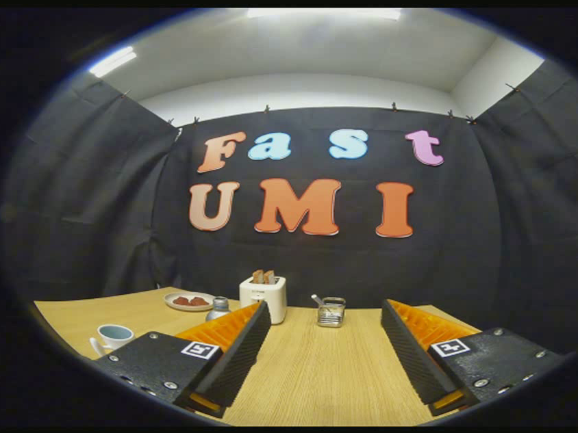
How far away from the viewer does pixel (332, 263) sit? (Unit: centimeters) 89.1
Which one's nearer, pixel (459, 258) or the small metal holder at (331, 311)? small metal holder at (331, 311)
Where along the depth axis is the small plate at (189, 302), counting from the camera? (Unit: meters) 0.759
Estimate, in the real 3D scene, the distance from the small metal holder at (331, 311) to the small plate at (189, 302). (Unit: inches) 21.5
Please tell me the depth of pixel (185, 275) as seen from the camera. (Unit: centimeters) 106.8
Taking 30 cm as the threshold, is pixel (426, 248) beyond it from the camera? Yes
